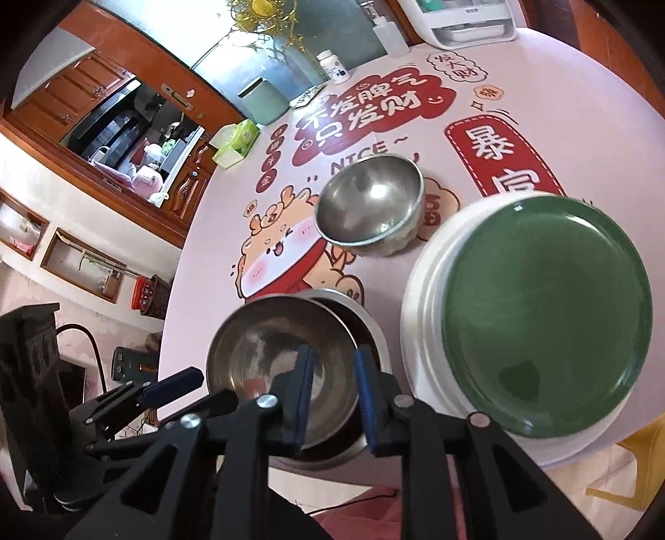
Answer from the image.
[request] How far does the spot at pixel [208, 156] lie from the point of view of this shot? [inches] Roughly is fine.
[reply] It's roughly 63 in from the lens.
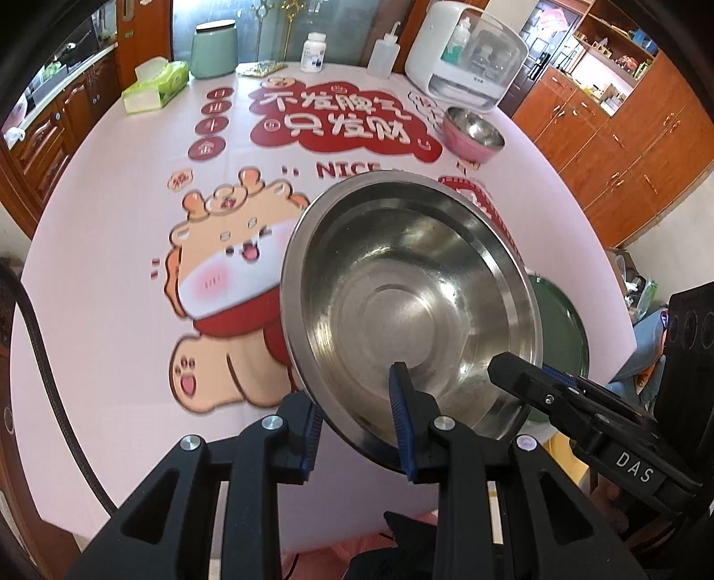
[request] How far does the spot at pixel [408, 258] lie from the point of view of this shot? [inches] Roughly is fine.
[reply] It's roughly 7 in from the lens.
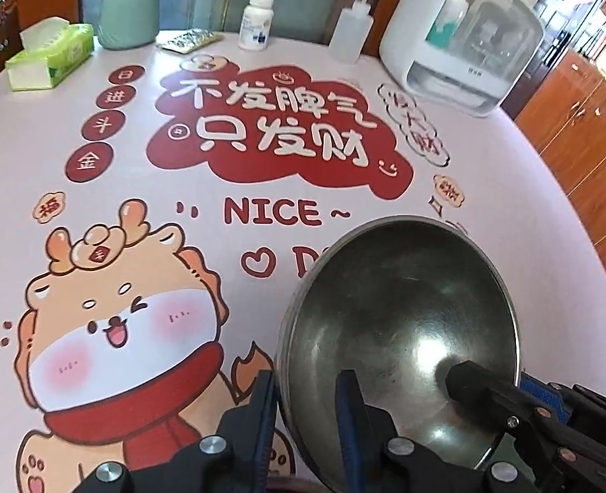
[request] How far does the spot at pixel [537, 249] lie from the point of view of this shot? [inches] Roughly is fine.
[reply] It's roughly 17 in from the lens.
